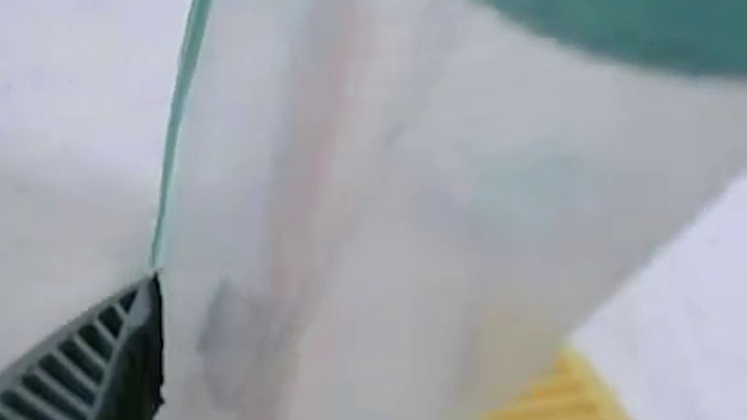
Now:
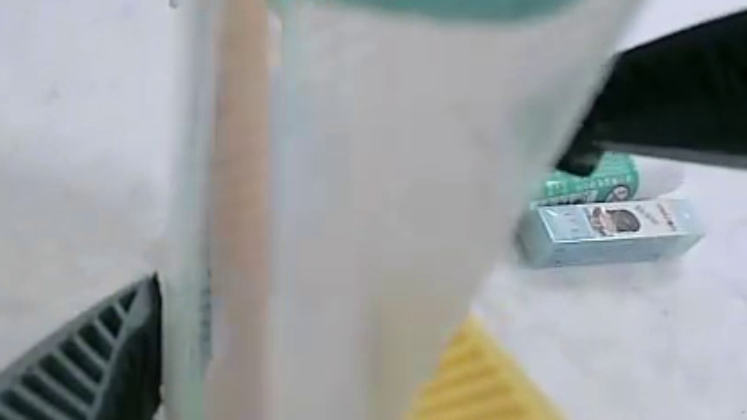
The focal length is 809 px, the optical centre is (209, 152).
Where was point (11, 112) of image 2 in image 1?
out of view
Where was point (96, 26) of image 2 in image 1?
[59, 17]
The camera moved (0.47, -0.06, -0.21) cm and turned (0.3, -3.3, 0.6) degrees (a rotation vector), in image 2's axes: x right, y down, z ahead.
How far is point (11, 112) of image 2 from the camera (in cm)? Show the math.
Same point in image 1: out of view, so can't triangulate
Depth by eye ~ 31.0 cm
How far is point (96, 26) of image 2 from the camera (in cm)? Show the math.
Same point in image 1: (59, 17)
Lens distortion: small
With the camera's turn undone = (59, 17) rotated by (-0.3, 3.3, -0.6) degrees = (105, 24)
Shift in x = 105 - 96 = 9 px, too small to triangulate
Depth by eye ~ 34.7 cm
